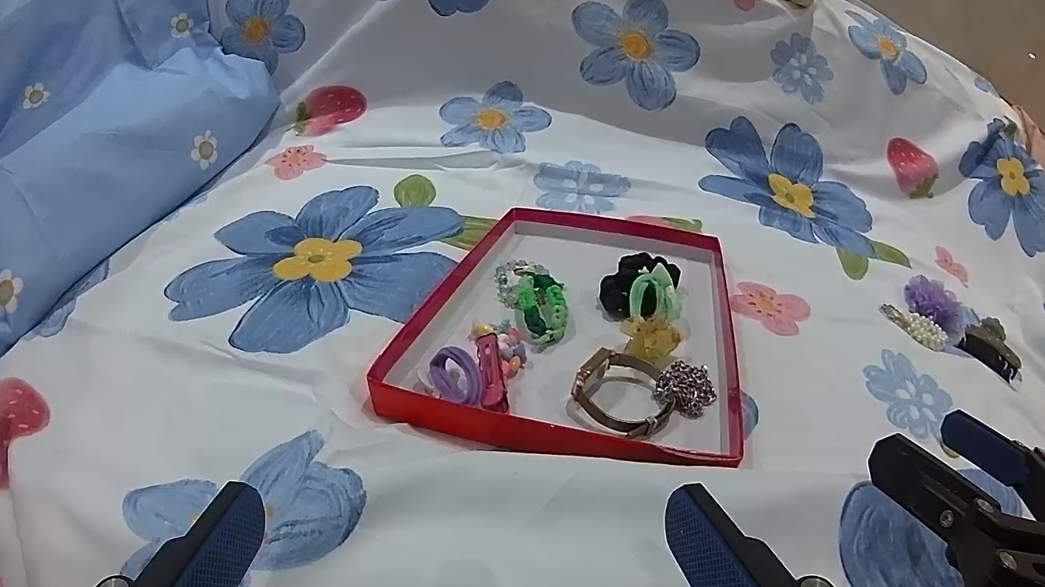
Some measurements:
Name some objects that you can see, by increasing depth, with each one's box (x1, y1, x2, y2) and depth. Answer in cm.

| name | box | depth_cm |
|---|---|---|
| brown wristwatch | [570, 348, 676, 439] | 27.2 |
| purple hair tie | [429, 347, 482, 405] | 28.6 |
| green hair tie | [628, 263, 681, 322] | 33.1 |
| black scrunchie | [599, 253, 680, 320] | 35.4 |
| green hair tie | [507, 271, 568, 347] | 35.9 |
| red shallow box | [367, 208, 744, 466] | 44.9 |

